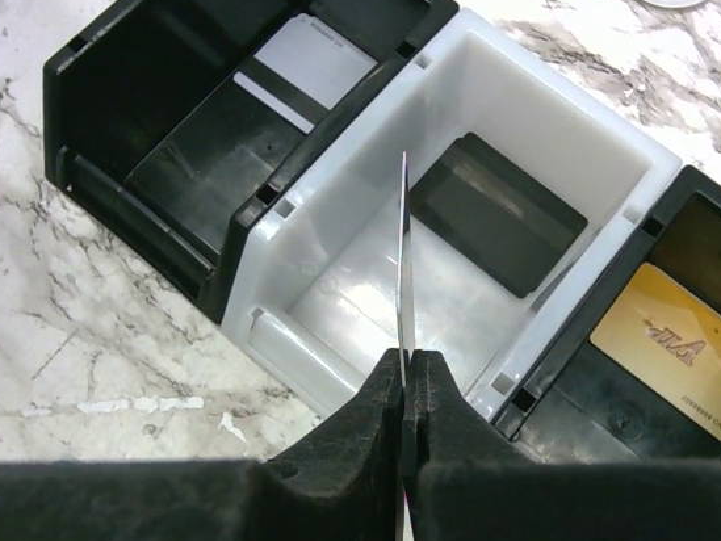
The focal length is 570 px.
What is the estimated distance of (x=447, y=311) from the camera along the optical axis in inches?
11.72

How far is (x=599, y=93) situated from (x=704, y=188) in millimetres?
125

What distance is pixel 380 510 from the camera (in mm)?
71

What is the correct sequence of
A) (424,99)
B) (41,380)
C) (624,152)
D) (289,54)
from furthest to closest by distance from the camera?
(289,54)
(41,380)
(424,99)
(624,152)

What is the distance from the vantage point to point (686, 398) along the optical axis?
269 millimetres

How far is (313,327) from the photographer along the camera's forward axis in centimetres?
30.3

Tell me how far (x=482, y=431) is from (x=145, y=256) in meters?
0.237

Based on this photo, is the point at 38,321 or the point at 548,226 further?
the point at 38,321

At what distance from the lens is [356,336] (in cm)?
29.9

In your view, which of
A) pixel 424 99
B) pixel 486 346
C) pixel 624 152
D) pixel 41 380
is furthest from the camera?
pixel 41 380

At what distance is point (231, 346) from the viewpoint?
306 millimetres

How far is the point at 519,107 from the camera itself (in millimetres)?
267

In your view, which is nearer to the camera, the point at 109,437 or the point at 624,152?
the point at 624,152

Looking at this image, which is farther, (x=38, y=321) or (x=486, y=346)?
(x=38, y=321)

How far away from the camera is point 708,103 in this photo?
0.316 metres

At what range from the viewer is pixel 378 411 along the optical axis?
0.324 feet

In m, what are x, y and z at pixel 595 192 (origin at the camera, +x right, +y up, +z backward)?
(0.117, 0.039, -0.271)

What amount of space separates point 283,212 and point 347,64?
0.466 ft

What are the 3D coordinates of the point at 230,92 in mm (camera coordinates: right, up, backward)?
(-73, 102, -342)

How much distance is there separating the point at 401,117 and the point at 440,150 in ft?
0.228

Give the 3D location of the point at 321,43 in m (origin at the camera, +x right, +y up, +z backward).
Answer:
(-0.022, 0.133, -0.345)

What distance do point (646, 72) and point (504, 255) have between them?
148mm

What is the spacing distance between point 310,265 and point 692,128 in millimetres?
234
